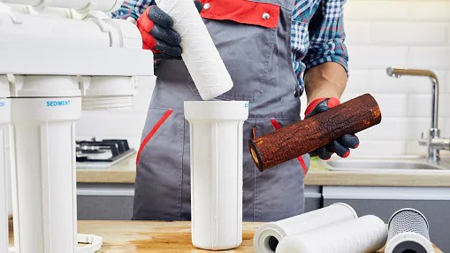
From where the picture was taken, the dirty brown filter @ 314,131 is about 68.9in away.
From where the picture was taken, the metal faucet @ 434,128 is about 119.1in away.
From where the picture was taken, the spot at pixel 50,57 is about 55.3in away.
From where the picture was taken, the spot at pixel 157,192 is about 80.6in away.
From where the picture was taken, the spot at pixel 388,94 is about 124.4in away.
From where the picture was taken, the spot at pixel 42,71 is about 54.8in away.
